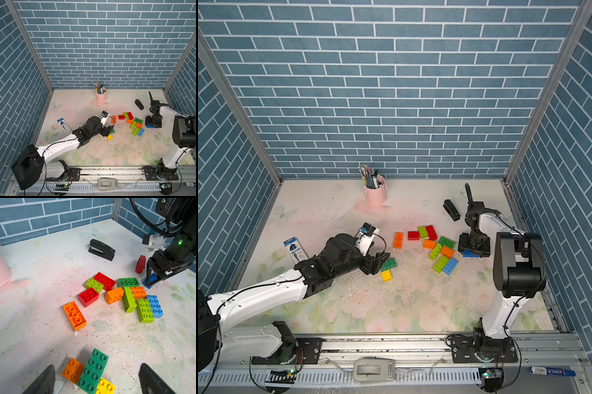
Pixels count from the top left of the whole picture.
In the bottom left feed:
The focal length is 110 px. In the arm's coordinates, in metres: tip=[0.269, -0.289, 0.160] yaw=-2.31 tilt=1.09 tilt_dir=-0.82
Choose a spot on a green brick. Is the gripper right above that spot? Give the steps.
Green brick: at (93, 371)
Where the gripper would land: (86, 375)
Gap right in the picture ≈ 0.012 m
Gap up in the picture ≈ 0.007 m
Picture right, in the arm's axes = (cos(yaw), sin(yaw)) = (cos(-2.31), sin(-2.31)) = (-0.674, -0.739)
Picture up, in the arm's axes = (-sin(yaw), cos(yaw)) = (0.739, -0.674)
Move = gap right · picture right + gap up · picture up = 0.012 · (-0.674, -0.739) + 0.007 · (0.739, -0.674) = (-0.003, -0.014) m
Target = tip + move = (0.269, -0.289) + (-0.003, -0.014) = (0.266, -0.303) m
Length of the move = √((-0.003)² + (-0.014)²) = 0.014 m
Lined up (within 0.02 m)? 0.014 < 0.02, so yes
